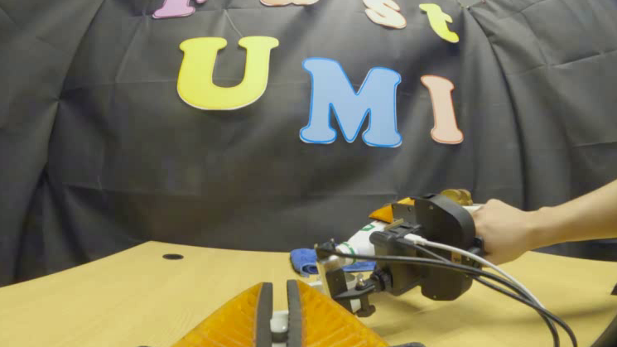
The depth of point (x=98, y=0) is 24 inches.
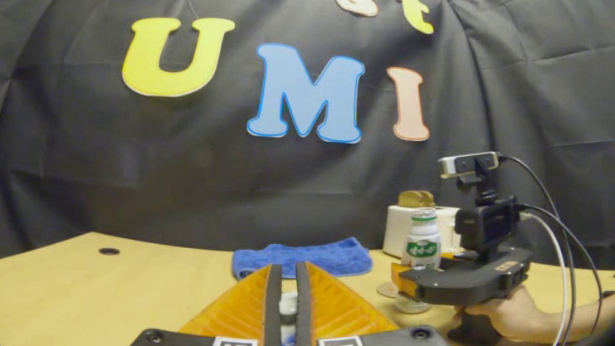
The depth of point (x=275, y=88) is 29 inches.
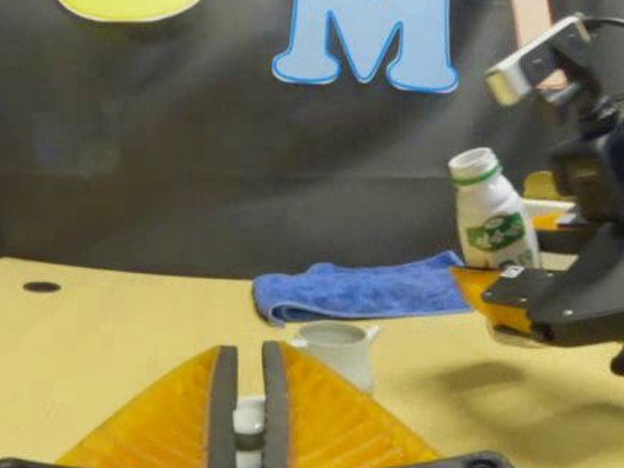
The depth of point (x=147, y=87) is 27 inches.
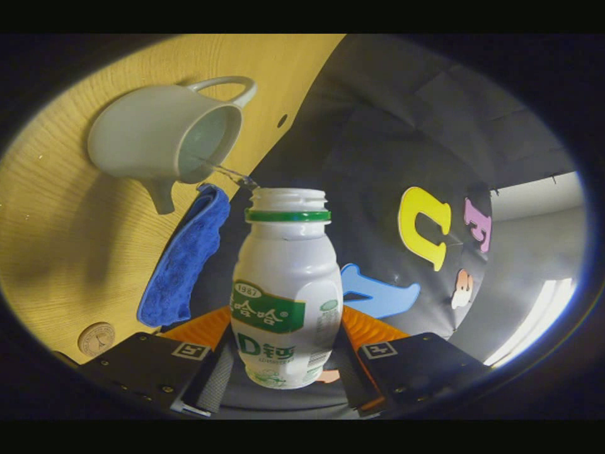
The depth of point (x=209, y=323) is 4 inches.
